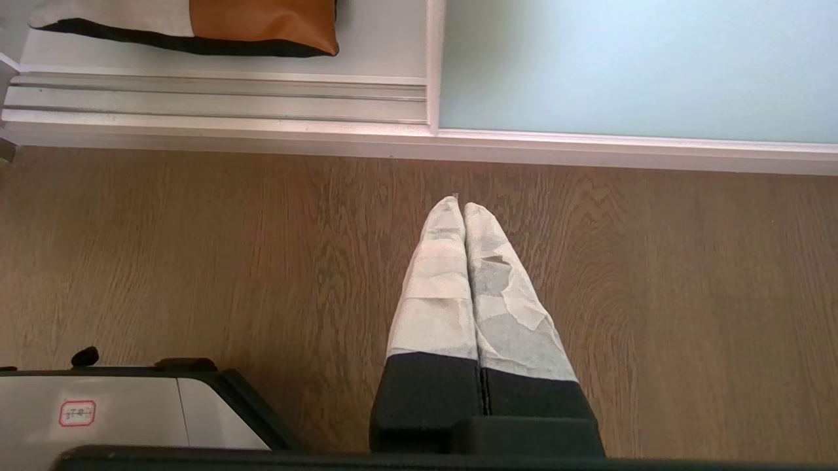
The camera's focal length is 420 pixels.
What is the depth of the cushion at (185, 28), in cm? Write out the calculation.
Physical span ≈ 43.2 cm
Endpoints: (35, 28), (334, 28)
Apparent span = 334 − 35 = 299 px
Depth = focal length × physical span ÷ apparent span = 420 × 43.2 ÷ 299 = 60.7 cm
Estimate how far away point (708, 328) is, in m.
0.699
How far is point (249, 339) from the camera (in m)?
0.688
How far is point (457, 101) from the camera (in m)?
0.600
